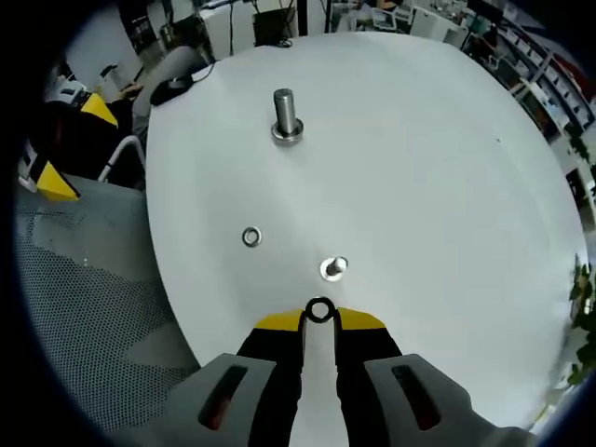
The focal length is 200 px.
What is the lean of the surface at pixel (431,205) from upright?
90 degrees
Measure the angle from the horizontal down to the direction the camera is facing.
72 degrees
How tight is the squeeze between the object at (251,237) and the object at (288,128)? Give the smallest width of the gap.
0.097 m
